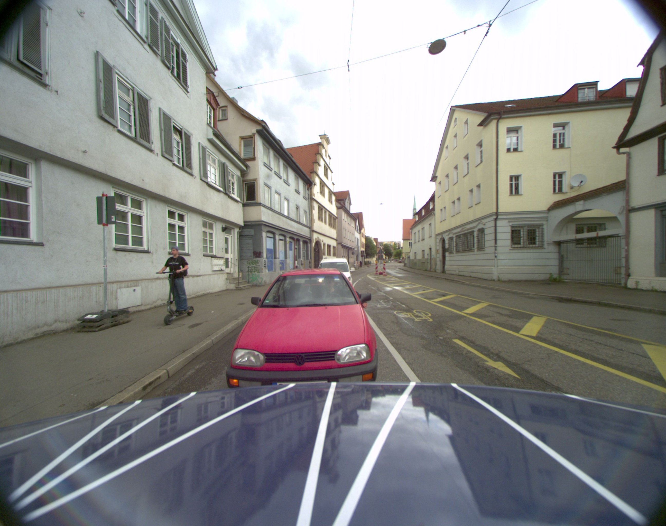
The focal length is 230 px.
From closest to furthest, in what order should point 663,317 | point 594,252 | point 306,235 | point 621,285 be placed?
point 663,317 < point 621,285 < point 594,252 < point 306,235

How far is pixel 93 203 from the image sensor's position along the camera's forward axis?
5646mm

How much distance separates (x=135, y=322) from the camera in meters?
6.22

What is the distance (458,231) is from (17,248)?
24.2 metres

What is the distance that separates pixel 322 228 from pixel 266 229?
43.4ft

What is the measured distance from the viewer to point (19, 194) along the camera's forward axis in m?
4.41

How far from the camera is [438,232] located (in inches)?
1035

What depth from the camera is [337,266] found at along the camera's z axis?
1185 centimetres

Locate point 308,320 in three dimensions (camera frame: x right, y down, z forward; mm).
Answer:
(-342, 727, 3125)

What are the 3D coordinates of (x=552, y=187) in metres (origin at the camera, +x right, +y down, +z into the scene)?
(16.99, -6.06, 18.25)

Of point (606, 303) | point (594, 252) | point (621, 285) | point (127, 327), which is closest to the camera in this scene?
point (127, 327)

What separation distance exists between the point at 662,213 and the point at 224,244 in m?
19.1

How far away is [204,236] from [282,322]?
944 cm

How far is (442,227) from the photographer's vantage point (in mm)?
25155

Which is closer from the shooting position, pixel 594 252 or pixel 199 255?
pixel 199 255

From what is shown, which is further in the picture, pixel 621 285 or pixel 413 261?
pixel 413 261

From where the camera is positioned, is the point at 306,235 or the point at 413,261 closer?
the point at 306,235

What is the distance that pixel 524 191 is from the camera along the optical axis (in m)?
15.1

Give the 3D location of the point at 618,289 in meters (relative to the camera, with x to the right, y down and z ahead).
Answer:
(13.22, 1.12, 10.90)

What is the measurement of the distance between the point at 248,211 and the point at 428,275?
1766 centimetres

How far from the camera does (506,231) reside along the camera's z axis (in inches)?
610

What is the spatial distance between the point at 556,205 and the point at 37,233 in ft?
73.5

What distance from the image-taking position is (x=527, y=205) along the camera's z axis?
49.4 ft
